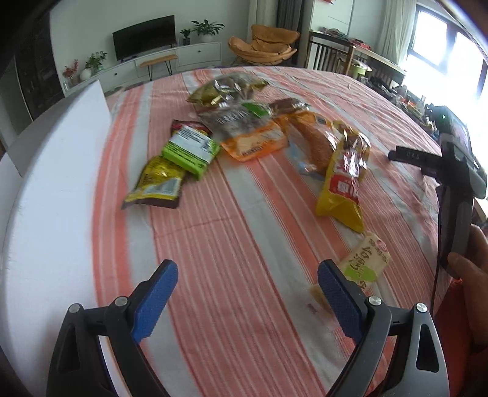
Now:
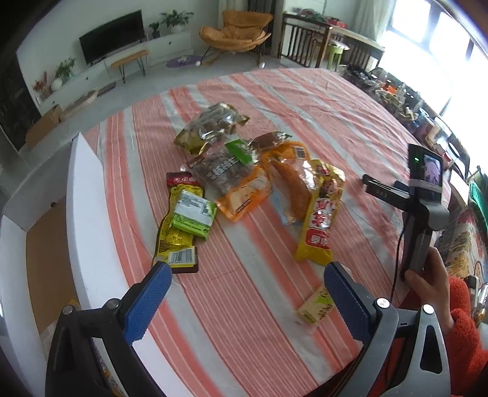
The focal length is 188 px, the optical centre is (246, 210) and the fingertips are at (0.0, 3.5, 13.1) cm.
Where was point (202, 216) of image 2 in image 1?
[201, 151]
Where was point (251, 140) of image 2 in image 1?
[268, 103]
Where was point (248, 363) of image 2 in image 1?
[225, 368]
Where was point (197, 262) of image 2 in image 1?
[179, 195]
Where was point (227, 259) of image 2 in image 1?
[222, 204]
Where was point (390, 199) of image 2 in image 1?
[424, 160]
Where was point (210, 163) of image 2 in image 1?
[221, 112]
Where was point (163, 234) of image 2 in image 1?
[149, 167]
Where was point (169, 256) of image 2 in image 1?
[147, 187]
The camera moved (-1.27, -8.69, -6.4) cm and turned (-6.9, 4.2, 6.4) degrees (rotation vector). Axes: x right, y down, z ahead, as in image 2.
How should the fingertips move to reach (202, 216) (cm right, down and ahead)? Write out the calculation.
In image 1: (201, 151)
Lens distortion: small
With the camera's turn undone = (201, 151) rotated by (6.9, -4.2, -6.4) degrees = (176, 130)
Parallax in y = 130 - 216 = -86 px
Pixels from centre = 130 - 210 = -80 px
Depth = (focal length * move down - pixels from centre * move ahead) / parallax = (188 * (-8.69) - (-80) * (-6.4)) / (-86) = (-1633.72 - 512) / (-86) = -2145.72 / (-86) = 25.0 cm
Right of the camera = (x - centre x) * depth / focal length = (202 - 246) * 25.0 / 188 = -5.9 cm
Down from the camera = (y - centre y) * depth / focal length = (216 - 210) * 25.0 / 188 = 0.8 cm
From the fingertips = (right, down, depth) - fingertips = (-5.9, 0.8, 25.0) - (0.0, 3.5, 13.1) = (-5.9, -2.7, 11.9) cm
Is that point where the fingertips would close? no
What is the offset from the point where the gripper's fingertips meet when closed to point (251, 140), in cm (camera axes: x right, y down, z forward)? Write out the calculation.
In image 1: (268, 103)
Lens distortion: too large to triangulate
Depth ~ 31.7 cm
Right of the camera ~ 0.8 cm
Down from the camera ~ -12.3 cm
From the fingertips = (right, down, depth) - fingertips = (0.8, -12.3, 31.7) - (0.0, 3.5, 13.1) = (0.8, -15.8, 18.6) cm
Is that point where the fingertips would close? no
